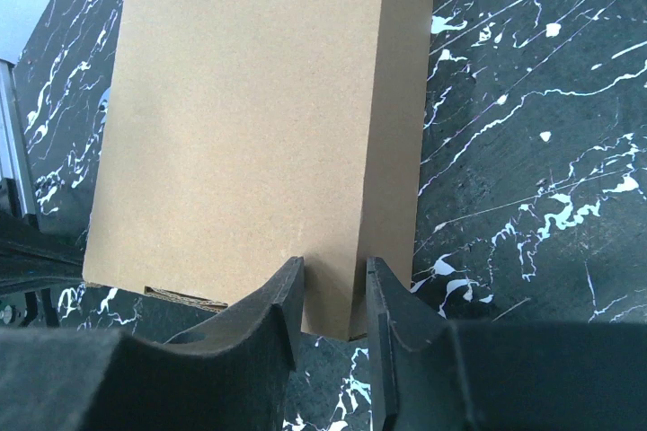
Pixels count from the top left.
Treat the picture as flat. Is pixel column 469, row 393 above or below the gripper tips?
below
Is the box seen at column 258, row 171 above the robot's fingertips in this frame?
yes
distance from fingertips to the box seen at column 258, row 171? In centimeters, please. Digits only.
5.4
